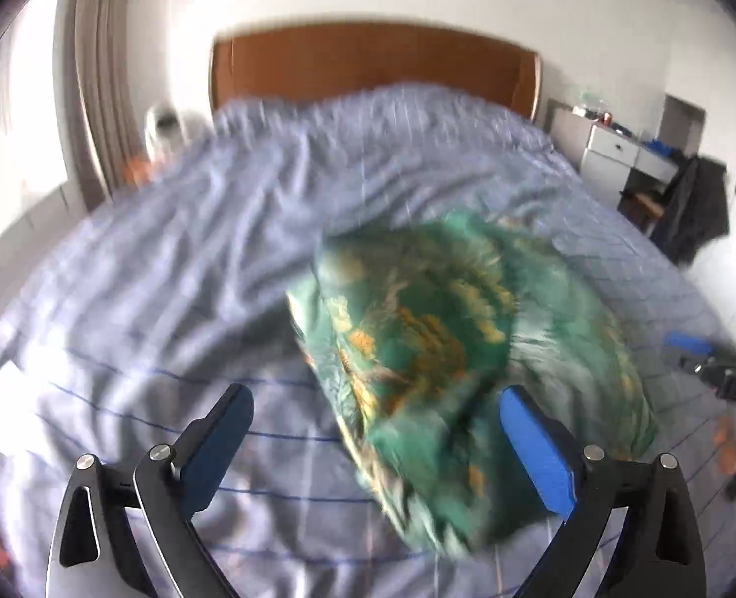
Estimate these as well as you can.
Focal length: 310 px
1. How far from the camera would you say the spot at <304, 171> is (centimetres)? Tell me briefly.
Around 65.8 centimetres.
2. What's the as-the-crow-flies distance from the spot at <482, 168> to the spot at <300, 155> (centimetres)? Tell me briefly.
51.1 centimetres
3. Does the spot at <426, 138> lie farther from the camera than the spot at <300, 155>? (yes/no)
yes
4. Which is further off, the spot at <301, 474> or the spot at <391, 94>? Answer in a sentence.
The farther one is the spot at <391, 94>.
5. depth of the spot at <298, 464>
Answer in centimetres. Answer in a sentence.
I'd say 17.3 centimetres.
